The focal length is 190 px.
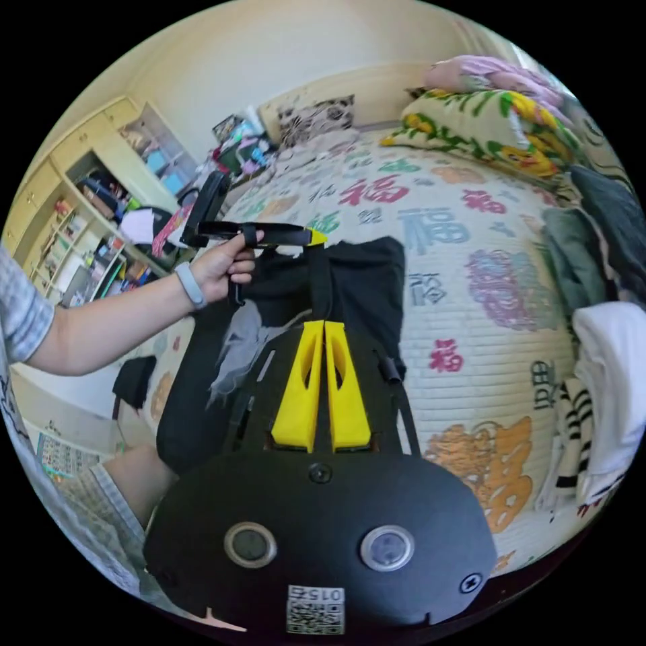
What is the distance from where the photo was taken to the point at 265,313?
1.300 ft

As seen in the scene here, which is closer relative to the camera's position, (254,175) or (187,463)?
(187,463)

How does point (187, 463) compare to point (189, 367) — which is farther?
point (189, 367)

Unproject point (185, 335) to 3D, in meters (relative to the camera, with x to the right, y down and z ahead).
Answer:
(-0.448, 0.017, 0.512)

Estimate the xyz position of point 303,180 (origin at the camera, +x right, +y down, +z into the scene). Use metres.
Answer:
(-0.114, -0.753, 0.782)

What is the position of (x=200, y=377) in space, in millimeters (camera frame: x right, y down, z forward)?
(-301, 113, 393)

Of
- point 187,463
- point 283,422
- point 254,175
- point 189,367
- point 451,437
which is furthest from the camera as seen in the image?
point 254,175

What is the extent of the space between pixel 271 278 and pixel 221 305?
0.578 feet

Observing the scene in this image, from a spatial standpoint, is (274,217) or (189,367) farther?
(274,217)

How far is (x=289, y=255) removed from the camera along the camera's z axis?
1.467 feet

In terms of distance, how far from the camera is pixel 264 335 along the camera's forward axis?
37.1 centimetres

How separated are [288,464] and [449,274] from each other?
35.6 centimetres

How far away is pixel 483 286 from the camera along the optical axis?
0.825 feet

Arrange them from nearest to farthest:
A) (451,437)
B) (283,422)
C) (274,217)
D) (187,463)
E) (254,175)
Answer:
(283,422) → (451,437) → (187,463) → (274,217) → (254,175)

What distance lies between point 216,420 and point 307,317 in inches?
11.01

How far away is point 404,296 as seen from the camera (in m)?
0.298

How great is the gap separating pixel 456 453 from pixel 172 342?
0.789 m

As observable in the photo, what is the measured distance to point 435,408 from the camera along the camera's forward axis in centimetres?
21.2

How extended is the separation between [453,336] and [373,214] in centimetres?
36.0

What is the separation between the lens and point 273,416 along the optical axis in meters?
0.066

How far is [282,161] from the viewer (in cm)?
103.1

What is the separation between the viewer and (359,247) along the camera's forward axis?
36.8 cm

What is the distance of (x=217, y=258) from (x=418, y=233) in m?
0.380
